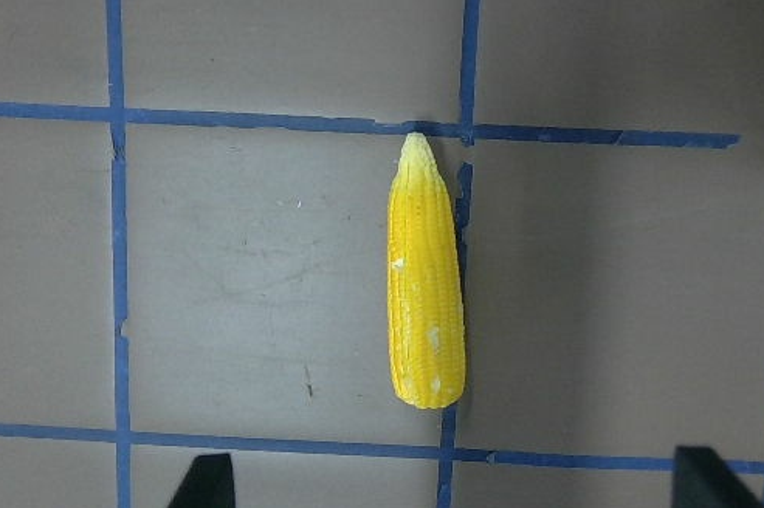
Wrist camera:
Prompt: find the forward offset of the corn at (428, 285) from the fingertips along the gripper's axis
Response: 297 millimetres

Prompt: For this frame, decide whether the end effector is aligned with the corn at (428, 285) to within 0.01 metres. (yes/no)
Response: No

